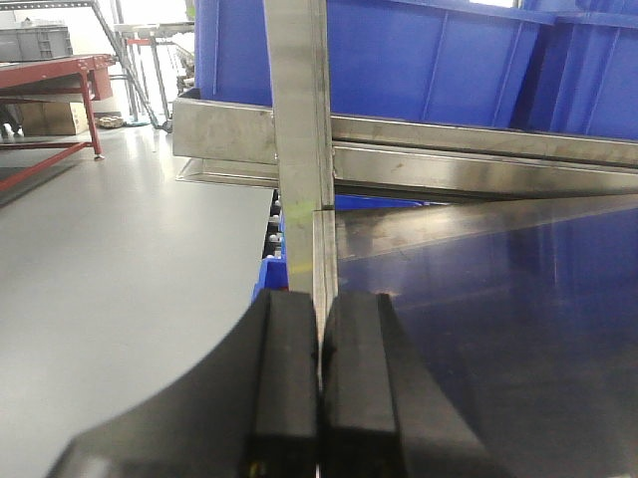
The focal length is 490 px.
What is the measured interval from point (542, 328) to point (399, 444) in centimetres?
31.8

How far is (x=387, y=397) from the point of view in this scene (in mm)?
79

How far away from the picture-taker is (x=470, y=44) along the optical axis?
25.20 inches

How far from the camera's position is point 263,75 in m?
0.633

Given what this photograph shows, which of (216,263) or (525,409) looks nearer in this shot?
(525,409)

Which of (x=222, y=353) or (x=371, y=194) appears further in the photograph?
(x=371, y=194)

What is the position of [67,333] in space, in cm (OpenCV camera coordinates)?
(-74.2, 35.8, 154.1)

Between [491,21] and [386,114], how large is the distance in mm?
170

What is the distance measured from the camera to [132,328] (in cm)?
155.1

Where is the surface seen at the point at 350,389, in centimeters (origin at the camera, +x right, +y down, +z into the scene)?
(0.7, 2.8, 8.1)

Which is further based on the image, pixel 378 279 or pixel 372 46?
pixel 372 46

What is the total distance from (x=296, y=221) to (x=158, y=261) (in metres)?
1.513

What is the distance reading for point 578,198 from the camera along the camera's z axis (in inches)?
23.03

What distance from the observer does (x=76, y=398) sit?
1.267m

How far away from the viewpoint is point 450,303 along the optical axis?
0.375 meters

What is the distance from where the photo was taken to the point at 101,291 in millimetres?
1771

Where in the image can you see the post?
[297,140]

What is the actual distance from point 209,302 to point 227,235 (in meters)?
0.546
